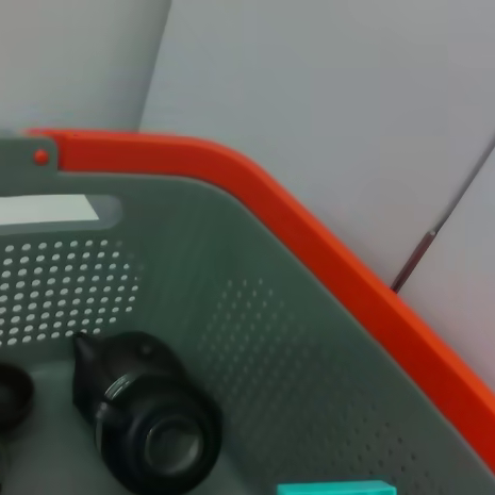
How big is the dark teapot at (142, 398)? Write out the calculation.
Real size: about 11.6 cm
Edge pixels: (111, 336), (189, 490)
Apparent size = sqrt((189 - 111)^2 + (490 - 336)^2) = 173 px
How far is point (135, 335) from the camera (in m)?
0.452
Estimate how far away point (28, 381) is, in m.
0.427
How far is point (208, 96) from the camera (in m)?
0.581
